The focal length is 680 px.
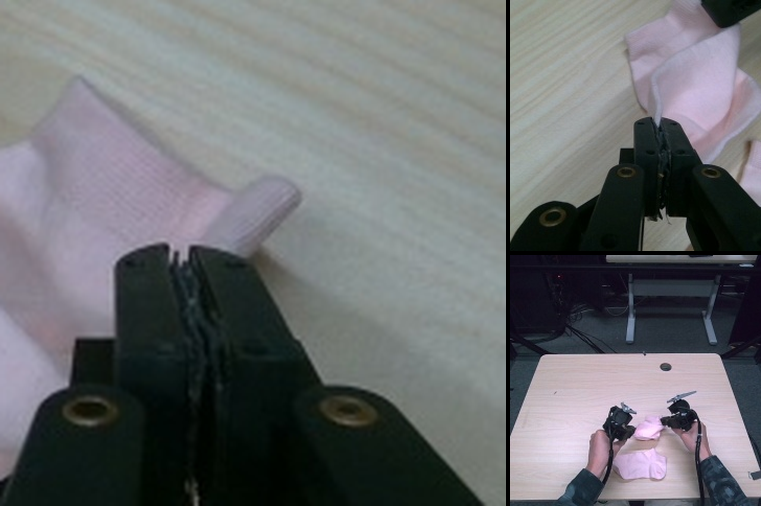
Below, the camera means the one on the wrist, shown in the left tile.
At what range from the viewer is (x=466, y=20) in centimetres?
15.6

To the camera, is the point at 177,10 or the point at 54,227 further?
the point at 177,10

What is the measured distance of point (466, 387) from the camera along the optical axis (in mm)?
131

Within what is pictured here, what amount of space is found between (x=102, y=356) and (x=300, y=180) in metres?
0.070

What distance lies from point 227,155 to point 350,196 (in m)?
0.026

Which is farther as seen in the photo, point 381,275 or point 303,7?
point 303,7

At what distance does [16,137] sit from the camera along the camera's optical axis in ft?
0.486

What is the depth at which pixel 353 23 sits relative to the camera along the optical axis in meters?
0.156

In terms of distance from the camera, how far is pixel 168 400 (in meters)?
0.078

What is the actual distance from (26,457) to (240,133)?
3.90 inches

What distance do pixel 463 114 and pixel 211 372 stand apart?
0.092 metres

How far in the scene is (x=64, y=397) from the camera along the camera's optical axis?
7.0 centimetres

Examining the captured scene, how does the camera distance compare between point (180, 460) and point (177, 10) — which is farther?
point (177, 10)

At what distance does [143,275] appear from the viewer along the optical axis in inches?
3.75

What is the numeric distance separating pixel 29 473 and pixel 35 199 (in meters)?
0.086

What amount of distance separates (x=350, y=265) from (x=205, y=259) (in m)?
0.047

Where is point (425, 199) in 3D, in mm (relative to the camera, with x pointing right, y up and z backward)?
(33, 10, -143)

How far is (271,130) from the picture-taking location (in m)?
0.148

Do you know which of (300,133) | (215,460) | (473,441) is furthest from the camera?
(300,133)

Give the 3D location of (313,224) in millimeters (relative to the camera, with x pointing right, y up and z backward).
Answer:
(11, 6, -141)

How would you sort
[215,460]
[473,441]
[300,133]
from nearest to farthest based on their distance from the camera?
1. [215,460]
2. [473,441]
3. [300,133]

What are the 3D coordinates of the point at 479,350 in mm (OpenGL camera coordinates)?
(40, -18, -133)

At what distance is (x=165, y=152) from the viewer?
0.476 ft
